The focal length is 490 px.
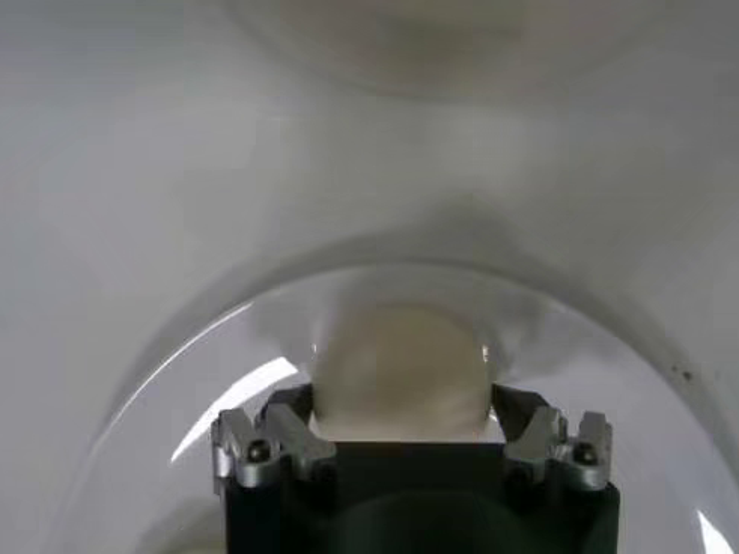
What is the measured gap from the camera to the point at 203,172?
0.260 m

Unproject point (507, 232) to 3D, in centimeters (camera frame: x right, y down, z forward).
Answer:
(6.9, -2.2, 24.4)

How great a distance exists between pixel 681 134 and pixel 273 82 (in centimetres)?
21.1

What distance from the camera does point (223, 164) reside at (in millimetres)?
260

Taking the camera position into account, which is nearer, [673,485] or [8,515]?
[673,485]

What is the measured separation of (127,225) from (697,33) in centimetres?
31.2

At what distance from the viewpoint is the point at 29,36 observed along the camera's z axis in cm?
27.6

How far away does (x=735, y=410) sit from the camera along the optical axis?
9.02 inches

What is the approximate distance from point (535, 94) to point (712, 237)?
113 mm

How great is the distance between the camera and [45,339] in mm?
257

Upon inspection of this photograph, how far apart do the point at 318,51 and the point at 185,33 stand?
0.074 m

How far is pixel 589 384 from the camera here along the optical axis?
22.4 centimetres

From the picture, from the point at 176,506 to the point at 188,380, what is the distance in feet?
0.202

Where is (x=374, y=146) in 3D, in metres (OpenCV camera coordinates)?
(0.002, -0.067, 0.254)

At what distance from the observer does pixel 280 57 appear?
263mm

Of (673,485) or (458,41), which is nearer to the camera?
(673,485)

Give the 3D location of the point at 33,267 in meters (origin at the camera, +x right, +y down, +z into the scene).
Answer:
(-0.177, -0.005, 0.262)

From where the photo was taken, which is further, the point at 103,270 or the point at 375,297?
the point at 103,270

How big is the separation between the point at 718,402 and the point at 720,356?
2.2 cm

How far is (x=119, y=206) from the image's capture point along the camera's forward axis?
0.859ft

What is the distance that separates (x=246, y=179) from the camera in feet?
0.847
